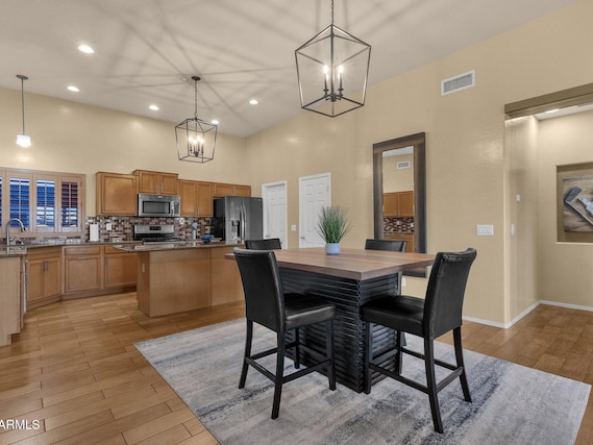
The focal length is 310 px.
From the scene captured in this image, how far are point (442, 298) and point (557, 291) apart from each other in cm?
388

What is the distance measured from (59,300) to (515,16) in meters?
6.63

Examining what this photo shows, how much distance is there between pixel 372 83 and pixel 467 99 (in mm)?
1383

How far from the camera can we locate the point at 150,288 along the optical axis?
148 inches

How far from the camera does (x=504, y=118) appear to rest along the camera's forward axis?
3290mm

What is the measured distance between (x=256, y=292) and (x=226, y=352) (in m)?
1.13

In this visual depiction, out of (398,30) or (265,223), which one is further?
(265,223)

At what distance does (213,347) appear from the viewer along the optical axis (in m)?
2.85

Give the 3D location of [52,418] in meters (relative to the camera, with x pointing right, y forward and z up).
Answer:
(-1.43, 1.84, -1.15)

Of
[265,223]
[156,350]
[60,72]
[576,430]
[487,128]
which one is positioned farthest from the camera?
[265,223]

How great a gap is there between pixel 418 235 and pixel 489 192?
926 mm

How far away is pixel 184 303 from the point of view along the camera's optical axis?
4.03 meters

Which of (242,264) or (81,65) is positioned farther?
(81,65)

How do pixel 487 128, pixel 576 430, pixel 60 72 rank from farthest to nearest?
1. pixel 60 72
2. pixel 487 128
3. pixel 576 430

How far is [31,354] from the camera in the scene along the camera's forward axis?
2.73m

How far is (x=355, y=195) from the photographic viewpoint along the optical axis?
4796 millimetres

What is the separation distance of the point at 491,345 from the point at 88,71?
5662 mm

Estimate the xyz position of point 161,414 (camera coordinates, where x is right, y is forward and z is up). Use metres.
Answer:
(-0.81, 1.88, -1.15)

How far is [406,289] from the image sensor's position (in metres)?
4.22

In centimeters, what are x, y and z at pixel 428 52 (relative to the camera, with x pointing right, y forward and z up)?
(156, 368, 200)

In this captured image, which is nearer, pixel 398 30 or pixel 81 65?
pixel 398 30

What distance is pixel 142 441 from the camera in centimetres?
164

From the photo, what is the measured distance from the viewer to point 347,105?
4.87 m
